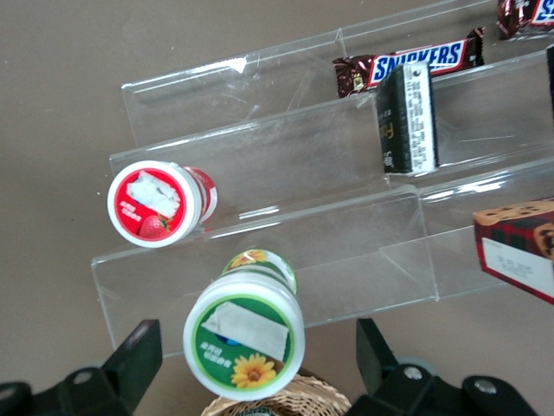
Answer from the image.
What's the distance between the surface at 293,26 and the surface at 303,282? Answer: Somewhere around 28.1 cm.
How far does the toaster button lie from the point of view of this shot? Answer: I can't see the toaster button here.
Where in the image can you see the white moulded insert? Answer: I can't answer that: there isn't a white moulded insert in the photo.
